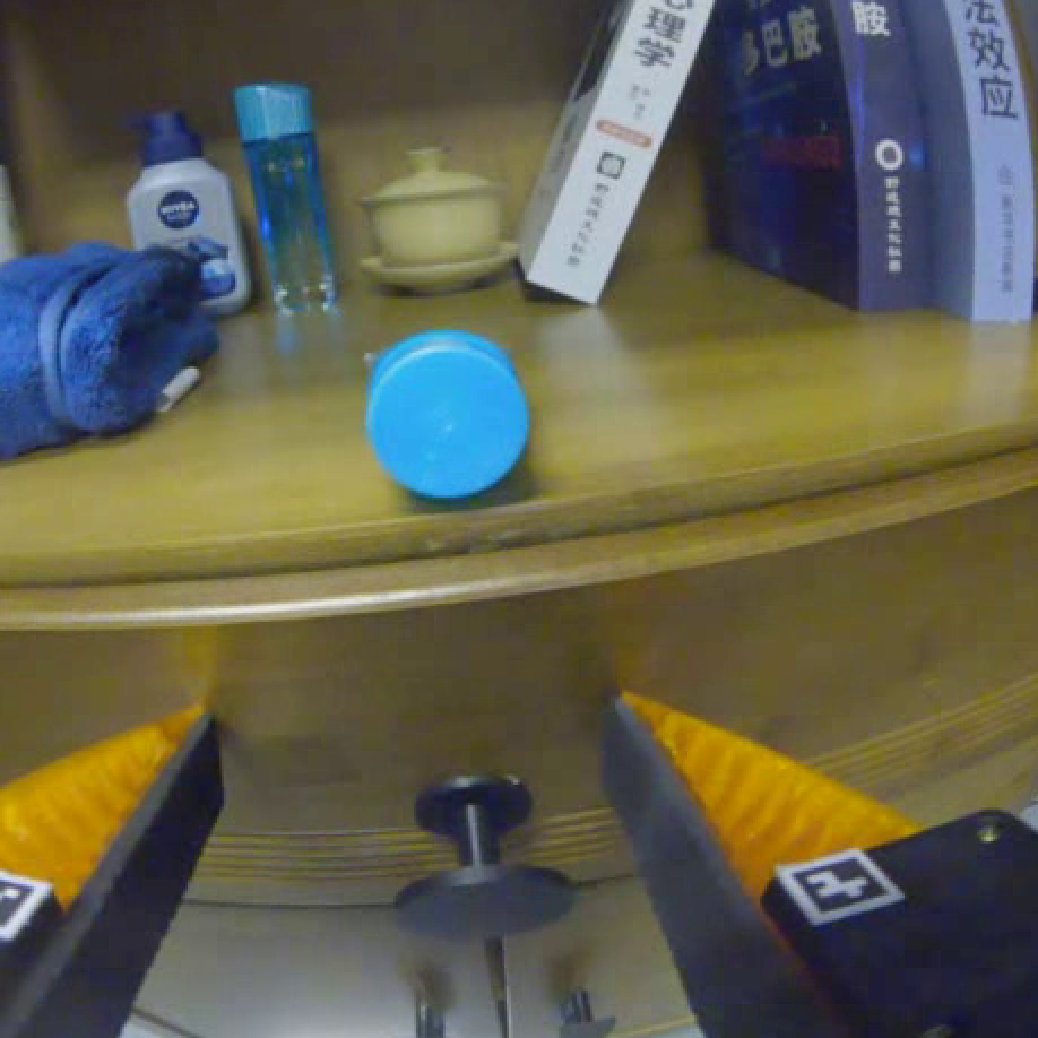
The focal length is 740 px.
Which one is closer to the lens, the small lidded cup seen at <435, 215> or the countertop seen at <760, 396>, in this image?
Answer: countertop
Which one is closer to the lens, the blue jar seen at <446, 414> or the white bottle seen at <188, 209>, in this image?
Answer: blue jar
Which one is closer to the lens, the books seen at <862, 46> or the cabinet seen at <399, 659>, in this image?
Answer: cabinet
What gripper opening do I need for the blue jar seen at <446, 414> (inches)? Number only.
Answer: 1.2
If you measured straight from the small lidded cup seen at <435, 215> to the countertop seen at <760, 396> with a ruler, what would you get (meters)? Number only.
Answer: 0.221
